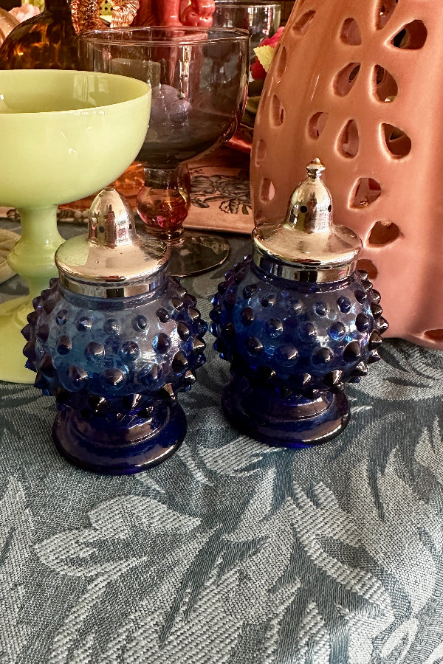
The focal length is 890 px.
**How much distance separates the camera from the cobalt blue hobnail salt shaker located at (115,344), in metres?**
0.295m

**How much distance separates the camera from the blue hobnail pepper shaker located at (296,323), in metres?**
0.308m

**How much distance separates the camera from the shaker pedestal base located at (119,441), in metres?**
0.322m

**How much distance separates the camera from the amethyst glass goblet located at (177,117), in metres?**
0.426m

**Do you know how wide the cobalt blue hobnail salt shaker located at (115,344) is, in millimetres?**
61mm

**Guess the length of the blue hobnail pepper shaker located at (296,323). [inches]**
4.0in

